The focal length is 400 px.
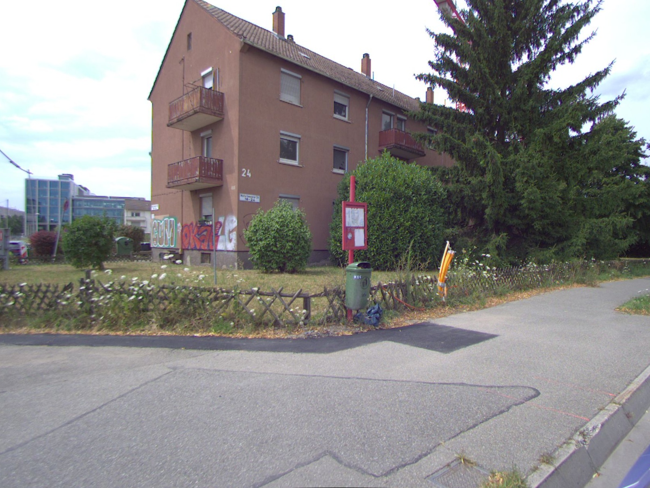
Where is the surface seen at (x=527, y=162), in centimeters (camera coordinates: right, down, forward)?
(812, -316, 1581)

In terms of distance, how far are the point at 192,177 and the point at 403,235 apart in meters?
9.18

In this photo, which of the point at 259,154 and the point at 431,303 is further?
the point at 259,154

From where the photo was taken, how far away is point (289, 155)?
22.1 meters

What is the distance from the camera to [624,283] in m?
13.1

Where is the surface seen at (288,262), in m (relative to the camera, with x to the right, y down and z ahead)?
(-1.25, 0.63, 14.14)

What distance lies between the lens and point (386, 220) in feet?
52.2

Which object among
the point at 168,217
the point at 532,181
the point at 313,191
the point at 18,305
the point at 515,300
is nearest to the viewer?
the point at 18,305

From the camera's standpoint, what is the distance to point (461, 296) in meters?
8.78

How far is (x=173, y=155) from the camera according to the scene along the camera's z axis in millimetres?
21408

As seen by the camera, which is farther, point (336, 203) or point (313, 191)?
point (313, 191)

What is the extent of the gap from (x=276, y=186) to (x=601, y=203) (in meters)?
14.8

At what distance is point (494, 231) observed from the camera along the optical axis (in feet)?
59.6

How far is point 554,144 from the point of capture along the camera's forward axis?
16.8 metres

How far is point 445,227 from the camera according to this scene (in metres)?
17.4

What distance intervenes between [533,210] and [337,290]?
13.0 metres

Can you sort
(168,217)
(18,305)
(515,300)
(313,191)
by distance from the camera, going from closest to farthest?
(18,305) → (515,300) → (313,191) → (168,217)

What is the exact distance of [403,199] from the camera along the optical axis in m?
16.2

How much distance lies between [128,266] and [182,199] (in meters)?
4.85

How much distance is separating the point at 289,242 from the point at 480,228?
991cm

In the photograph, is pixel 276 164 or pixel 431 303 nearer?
pixel 431 303

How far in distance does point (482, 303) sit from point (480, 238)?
35.3 ft

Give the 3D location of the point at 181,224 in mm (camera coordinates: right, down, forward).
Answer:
(-7196, -942, 20682)
